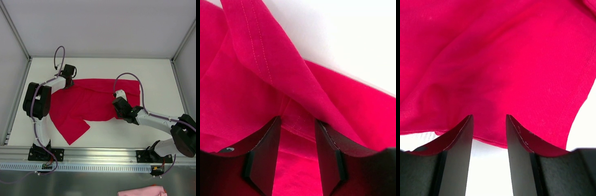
Compute the lateral displacement of the hem at (581,89) from the center of the fingertips.
Right: 0.119 m.
The hem at (581,89): how far in front of the fingers, along the direction the hand points?
Approx. 0.057 m.
